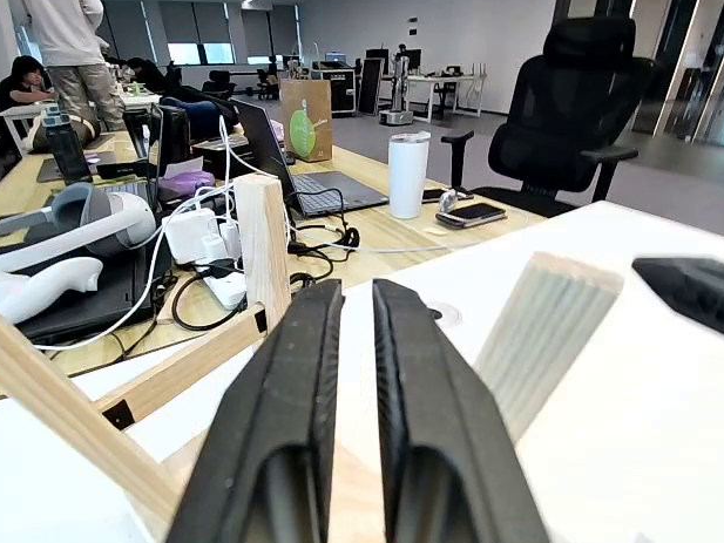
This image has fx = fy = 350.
- Need to know the nearer one: pixel (154, 297) or pixel (117, 169).
- pixel (154, 297)
- What's the camera depth reading for pixel (407, 296), in centimeters? No need to be exact.
- 8 centimetres
- What is the depth value of pixel (188, 311), in centimeters? No need to be exact.
- 50 centimetres
- What depth would a depth sensor at the camera report for pixel (478, 201), in centimeters? No need to be exact.
- 91 centimetres
- Which is farther from the spot the photo was taken from, pixel (369, 164) or pixel (473, 203)?
- pixel (369, 164)
- How distant is pixel (188, 311) from pixel (407, 296), in centimeters? No need to be exact.
- 49 centimetres
